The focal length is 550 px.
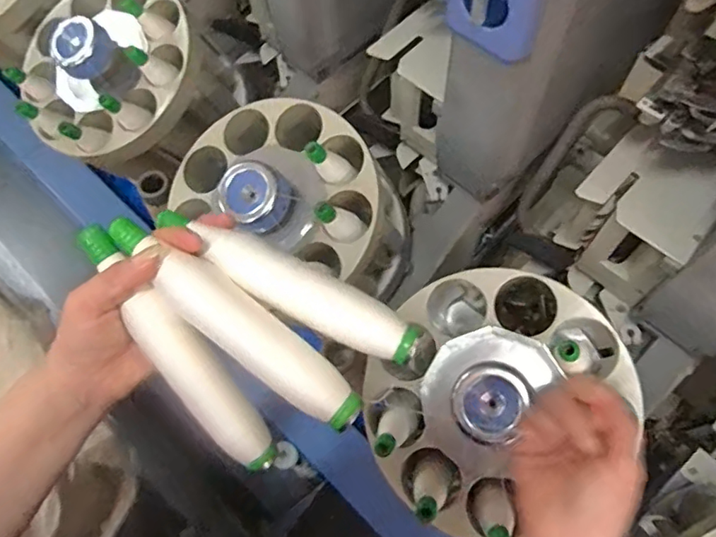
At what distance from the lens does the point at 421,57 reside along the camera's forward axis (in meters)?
0.69

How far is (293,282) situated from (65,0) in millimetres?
619

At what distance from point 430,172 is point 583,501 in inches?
21.46

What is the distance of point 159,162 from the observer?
730 millimetres

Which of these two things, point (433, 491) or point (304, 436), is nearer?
point (433, 491)

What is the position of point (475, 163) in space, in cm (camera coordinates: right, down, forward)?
(14.8, -13.3, 69.6)

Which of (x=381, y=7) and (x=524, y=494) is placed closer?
(x=524, y=494)

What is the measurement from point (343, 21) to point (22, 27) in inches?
17.91

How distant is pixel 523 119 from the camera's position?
0.61m

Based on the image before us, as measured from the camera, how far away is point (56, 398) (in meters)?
0.35

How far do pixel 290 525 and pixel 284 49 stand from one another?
89.1cm

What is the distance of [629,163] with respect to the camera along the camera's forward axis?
62.3 centimetres

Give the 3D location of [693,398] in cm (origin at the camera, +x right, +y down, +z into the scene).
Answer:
(53.9, 20.9, 87.9)

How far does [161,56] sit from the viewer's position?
26.85 inches

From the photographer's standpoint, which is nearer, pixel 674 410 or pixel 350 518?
pixel 674 410

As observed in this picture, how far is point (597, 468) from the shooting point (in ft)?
1.13

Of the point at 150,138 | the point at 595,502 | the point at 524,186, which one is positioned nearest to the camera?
the point at 595,502

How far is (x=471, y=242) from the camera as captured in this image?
80.9 centimetres

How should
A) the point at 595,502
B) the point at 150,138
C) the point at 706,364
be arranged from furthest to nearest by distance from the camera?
the point at 706,364 → the point at 150,138 → the point at 595,502

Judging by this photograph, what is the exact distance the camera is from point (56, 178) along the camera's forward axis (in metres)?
1.40

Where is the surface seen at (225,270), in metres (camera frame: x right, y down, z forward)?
(-0.090, 0.001, 0.376)

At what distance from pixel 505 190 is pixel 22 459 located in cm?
61.0

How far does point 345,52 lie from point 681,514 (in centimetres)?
70.8
